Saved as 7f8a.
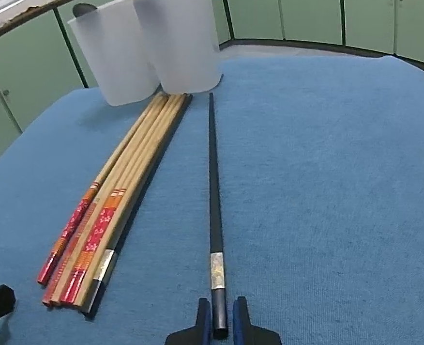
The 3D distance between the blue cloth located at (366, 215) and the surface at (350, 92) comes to 16.4 centimeters.
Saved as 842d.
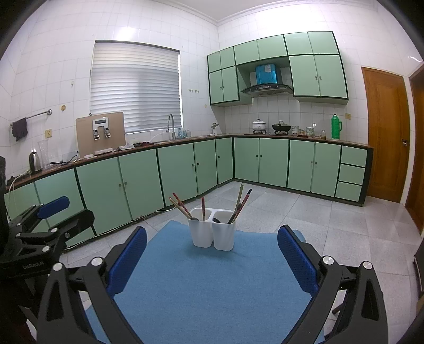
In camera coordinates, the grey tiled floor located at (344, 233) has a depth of 110.8 centimeters.
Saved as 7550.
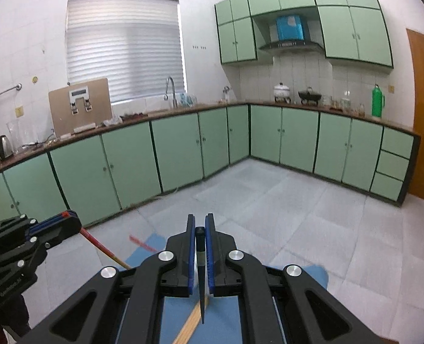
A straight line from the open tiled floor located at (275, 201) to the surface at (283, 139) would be 87.8 centimeters long.
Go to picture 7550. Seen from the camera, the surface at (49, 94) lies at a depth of 96.5 centimeters.
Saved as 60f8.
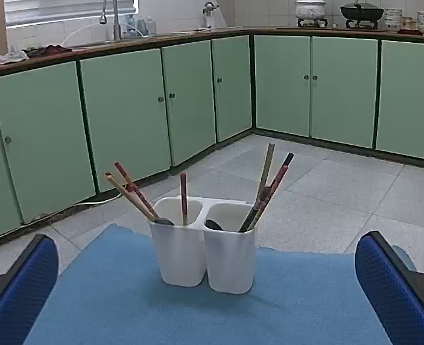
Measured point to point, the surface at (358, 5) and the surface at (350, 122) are 77.7 centimeters apart.
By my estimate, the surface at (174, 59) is 200.1 centimeters from the camera.
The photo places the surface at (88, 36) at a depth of 210.6 centimeters.
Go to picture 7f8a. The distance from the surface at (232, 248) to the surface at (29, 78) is 149.4 centimeters.
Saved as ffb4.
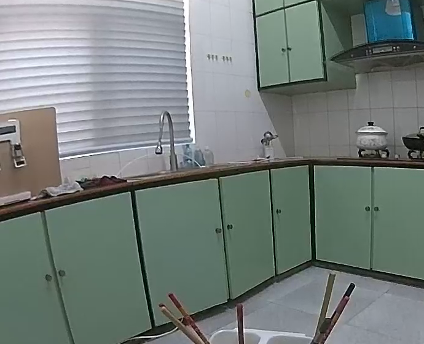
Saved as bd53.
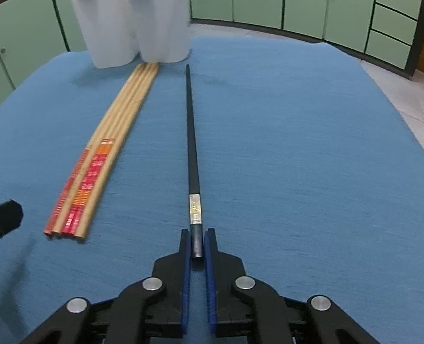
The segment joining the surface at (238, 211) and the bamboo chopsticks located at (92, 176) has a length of 10.5 centimeters.
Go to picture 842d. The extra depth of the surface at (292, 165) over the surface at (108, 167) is 77.5 centimeters.
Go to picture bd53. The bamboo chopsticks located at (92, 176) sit 16.2 centimeters from the camera.
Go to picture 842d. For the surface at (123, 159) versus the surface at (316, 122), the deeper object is the surface at (316, 122).
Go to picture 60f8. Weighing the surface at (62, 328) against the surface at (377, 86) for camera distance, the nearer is the surface at (62, 328).
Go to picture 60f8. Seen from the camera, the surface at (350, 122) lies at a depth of 227.8 centimeters.
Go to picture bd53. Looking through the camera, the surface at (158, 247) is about 13.3 centimeters away.
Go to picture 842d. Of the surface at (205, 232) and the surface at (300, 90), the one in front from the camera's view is the surface at (205, 232).
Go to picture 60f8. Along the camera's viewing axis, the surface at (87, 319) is 48.8 centimeters out.
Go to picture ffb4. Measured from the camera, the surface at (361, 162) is 232.3 centimeters away.
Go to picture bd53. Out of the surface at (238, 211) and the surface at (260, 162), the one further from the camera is the surface at (260, 162).
